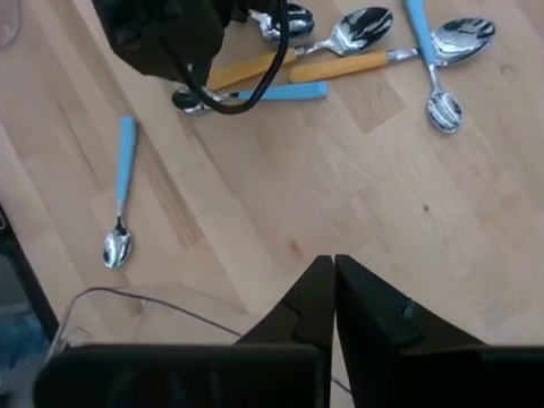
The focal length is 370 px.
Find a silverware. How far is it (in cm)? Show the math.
Position in the image: (119, 239)
Edge pixels: (115, 267), (133, 119)
Size in pixels = √((133 − 115)² + (267 − 119)²) = 149 px
Real size ≈ 15.4 cm
Distance from the camera = focal length × real size / size in pixels = 370 × 15.4 / 149 = 38.2 cm
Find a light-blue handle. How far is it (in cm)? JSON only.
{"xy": [424, 37], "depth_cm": 34.4}
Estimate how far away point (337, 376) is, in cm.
34.8
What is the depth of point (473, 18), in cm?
32.9
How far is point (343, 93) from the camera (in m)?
0.36
